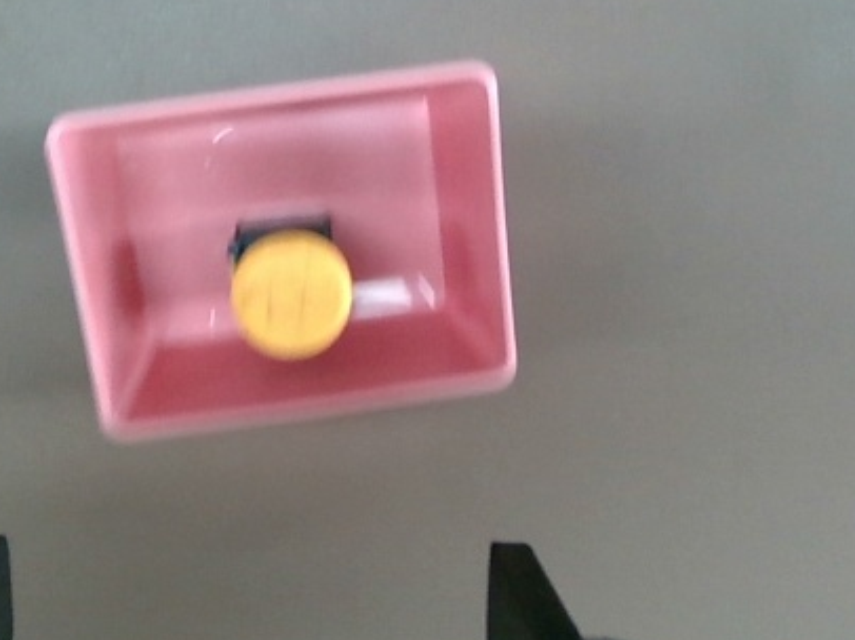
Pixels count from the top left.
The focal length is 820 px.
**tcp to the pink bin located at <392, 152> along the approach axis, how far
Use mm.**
176 mm

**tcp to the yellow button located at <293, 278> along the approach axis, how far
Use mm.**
99 mm

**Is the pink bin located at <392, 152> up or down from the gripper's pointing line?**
up

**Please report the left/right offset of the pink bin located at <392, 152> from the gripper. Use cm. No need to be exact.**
right: 5 cm

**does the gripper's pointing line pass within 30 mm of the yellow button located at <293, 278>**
nope

